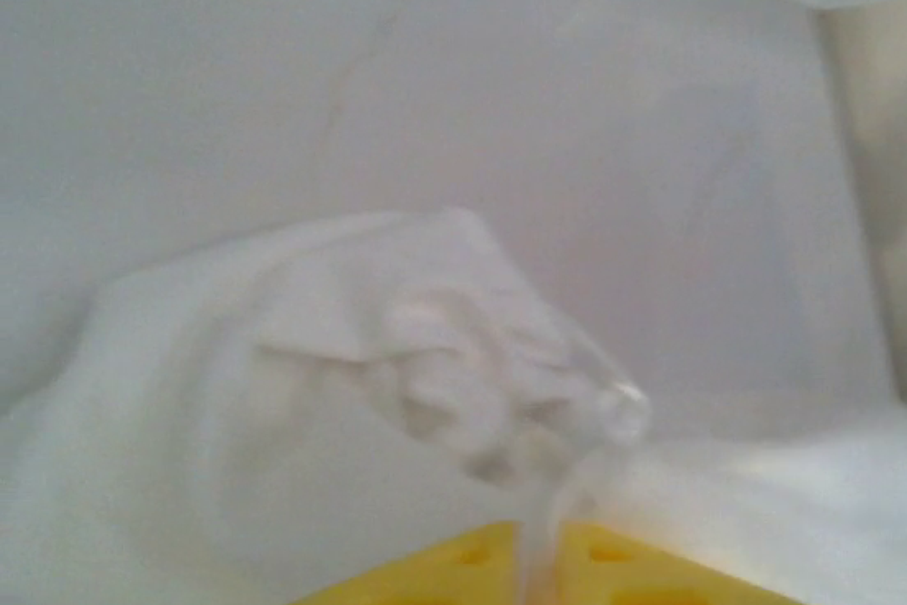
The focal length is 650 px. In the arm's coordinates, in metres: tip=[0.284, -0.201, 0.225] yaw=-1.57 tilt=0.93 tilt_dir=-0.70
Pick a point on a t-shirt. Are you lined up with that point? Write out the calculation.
T-shirt: pixel (378, 365)
Where the gripper would land if lowered vertically: (192, 493)
Gap right in the picture ~ 0.075 m
Gap up in the picture ~ 0.055 m
Picture right, in the arm's axes = (cos(yaw), sin(yaw)) = (cos(-1.57), sin(-1.57)) = (0.001, -1.000)
Picture up, in the arm's axes = (-sin(yaw), cos(yaw)) = (1.000, 0.001)
Move = gap right * picture right + gap up * picture up = 0.075 * (0.001, -1.000) + 0.055 * (1.000, 0.001) = (0.055, -0.075) m
New position = tip + move = (0.284, -0.201) + (0.055, -0.075) = (0.339, -0.276) m
Distance to move = sqrt(0.055**2 + (-0.075)**2) = 0.093 m
Lined up (within 0.02 m)? 0.093 >= 0.02, so no
